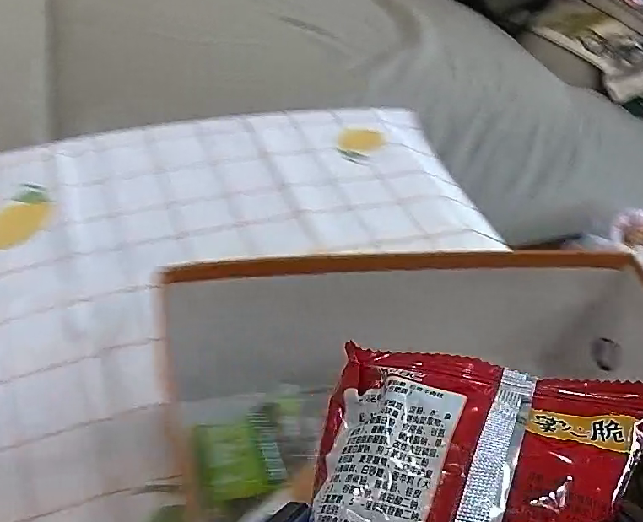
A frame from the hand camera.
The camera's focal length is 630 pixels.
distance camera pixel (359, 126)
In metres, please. I'd say 0.644 m.
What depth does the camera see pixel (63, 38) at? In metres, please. I'd estimate 0.702 m.
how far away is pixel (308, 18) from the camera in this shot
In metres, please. Maybe 0.793 m.
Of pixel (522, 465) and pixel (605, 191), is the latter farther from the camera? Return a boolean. true
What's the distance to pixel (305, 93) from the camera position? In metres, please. Somewhere near 0.681 m.
